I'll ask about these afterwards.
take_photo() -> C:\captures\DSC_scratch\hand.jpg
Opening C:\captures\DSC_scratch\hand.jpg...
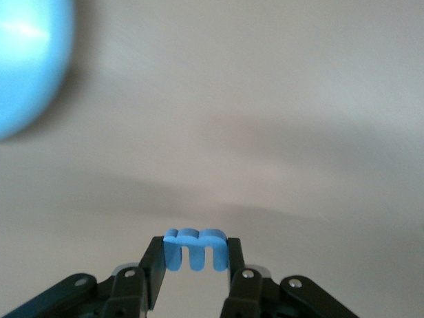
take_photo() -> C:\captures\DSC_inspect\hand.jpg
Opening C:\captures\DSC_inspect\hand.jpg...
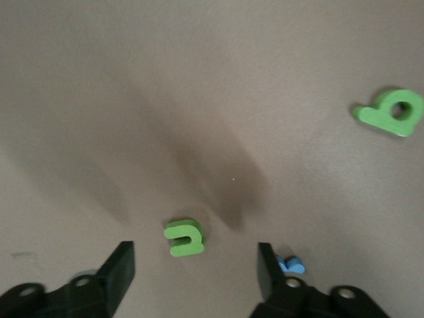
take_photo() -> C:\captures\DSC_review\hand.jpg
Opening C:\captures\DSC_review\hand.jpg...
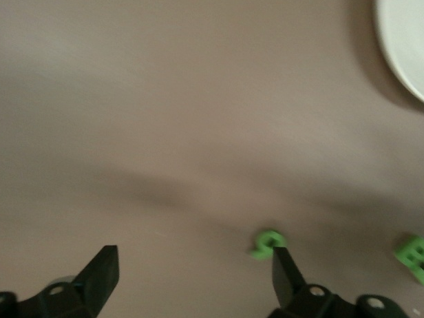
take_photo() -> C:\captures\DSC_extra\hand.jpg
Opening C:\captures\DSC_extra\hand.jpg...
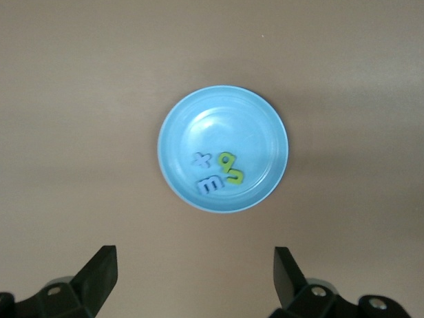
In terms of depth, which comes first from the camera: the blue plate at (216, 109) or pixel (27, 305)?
pixel (27, 305)

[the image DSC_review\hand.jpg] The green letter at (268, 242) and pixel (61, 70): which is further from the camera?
the green letter at (268, 242)

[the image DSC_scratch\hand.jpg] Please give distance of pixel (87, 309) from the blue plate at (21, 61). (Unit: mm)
around 189 millimeters

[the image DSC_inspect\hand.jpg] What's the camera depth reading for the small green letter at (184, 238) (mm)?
around 185 millimeters

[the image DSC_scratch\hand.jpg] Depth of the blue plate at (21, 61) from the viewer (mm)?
around 200 millimeters

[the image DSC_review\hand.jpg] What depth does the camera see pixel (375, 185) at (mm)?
around 261 millimeters

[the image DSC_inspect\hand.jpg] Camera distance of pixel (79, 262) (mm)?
around 198 millimeters

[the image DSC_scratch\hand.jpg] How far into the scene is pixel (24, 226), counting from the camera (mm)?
around 240 millimeters

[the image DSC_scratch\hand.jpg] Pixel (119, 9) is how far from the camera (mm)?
around 194 millimeters

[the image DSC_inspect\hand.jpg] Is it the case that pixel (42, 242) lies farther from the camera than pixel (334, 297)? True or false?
true

